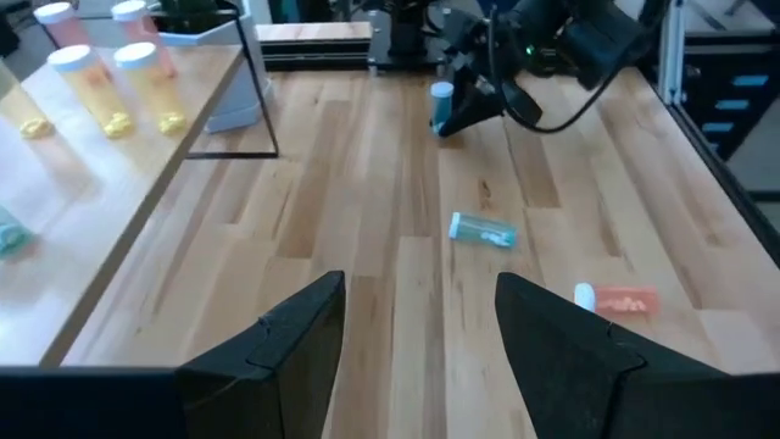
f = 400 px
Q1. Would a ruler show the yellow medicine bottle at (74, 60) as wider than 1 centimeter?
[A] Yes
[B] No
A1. A

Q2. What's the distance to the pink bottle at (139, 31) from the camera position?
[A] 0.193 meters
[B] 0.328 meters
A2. B

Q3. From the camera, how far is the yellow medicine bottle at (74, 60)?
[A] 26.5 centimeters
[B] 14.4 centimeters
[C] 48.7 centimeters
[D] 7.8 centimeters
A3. A

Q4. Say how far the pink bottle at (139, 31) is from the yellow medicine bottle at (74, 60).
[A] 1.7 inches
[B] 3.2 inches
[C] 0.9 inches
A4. B

